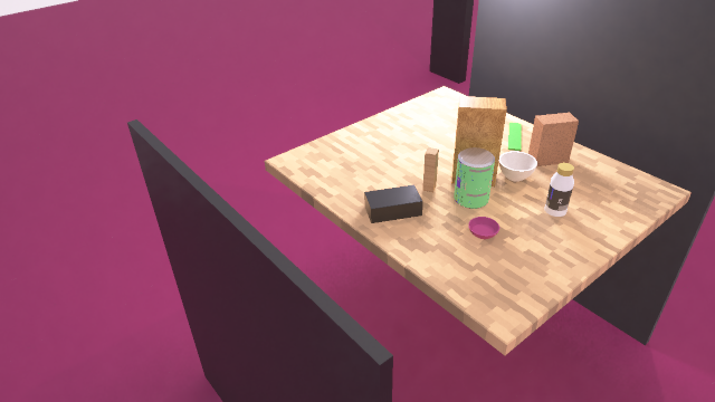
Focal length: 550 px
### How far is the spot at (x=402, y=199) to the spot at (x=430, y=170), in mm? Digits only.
103

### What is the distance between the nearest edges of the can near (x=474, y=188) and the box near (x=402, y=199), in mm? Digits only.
82

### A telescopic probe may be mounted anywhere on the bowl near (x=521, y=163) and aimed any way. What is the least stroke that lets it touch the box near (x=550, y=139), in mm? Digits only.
27

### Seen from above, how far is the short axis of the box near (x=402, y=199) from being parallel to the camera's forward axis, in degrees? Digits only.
12

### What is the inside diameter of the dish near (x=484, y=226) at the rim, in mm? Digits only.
57

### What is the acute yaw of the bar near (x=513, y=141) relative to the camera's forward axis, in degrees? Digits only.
15

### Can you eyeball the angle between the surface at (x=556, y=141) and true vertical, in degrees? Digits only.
0

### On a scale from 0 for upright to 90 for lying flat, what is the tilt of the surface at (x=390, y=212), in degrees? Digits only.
1

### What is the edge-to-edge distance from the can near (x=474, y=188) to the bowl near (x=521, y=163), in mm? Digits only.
62

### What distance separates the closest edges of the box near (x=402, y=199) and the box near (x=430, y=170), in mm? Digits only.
38

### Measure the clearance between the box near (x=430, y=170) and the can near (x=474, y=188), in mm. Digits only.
46

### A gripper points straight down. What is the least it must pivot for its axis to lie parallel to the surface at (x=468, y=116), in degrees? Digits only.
0

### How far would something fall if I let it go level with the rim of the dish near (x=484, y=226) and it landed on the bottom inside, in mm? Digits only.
13

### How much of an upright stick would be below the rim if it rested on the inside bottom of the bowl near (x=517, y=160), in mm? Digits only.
40

